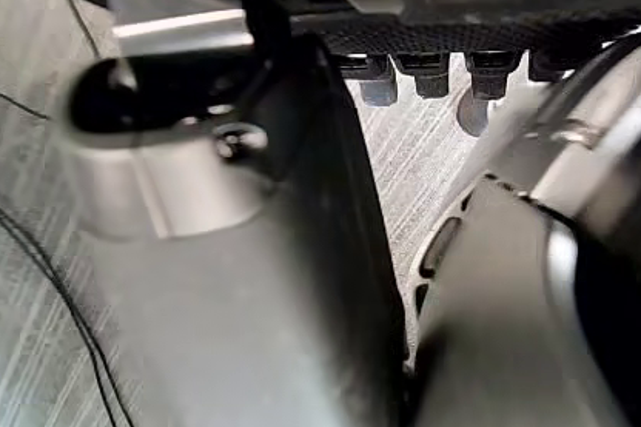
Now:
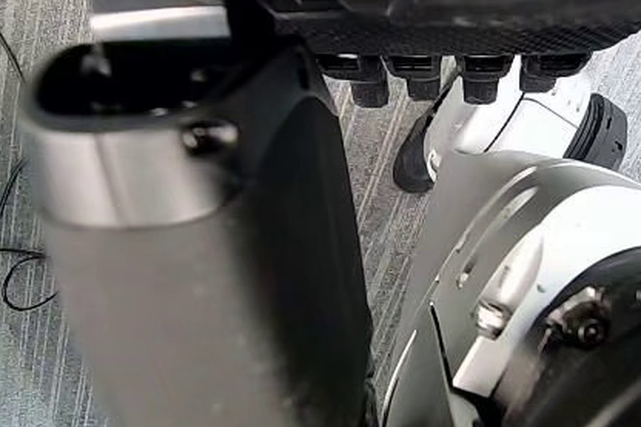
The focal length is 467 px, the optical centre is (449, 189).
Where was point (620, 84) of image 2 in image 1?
hidden
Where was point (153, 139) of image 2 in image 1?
moved
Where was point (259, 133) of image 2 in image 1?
on the gripper
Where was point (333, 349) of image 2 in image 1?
on the gripper
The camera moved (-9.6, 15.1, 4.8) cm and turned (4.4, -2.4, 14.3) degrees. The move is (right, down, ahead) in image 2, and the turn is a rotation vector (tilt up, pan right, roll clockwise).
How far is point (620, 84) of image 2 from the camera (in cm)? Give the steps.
Match in image 1: hidden, so can't triangulate
Depth by eye ≈ 60.7 cm
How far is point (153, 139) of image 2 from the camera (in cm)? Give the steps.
Match in image 1: it moved, so can't triangulate
Depth by eye ≈ 4.2 cm
